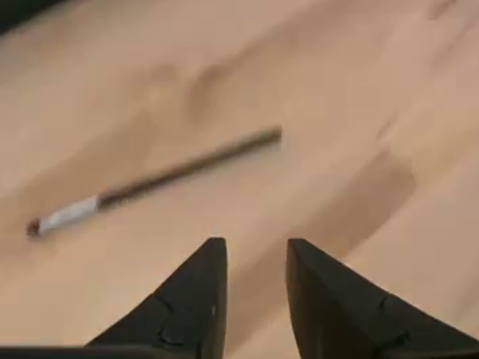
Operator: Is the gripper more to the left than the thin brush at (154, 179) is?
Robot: No
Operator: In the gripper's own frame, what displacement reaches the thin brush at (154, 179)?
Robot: Left 0.044 meters, down 0.021 meters, forward 0.120 meters
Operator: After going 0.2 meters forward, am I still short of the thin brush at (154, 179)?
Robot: No
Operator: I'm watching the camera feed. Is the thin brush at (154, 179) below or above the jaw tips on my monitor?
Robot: Above
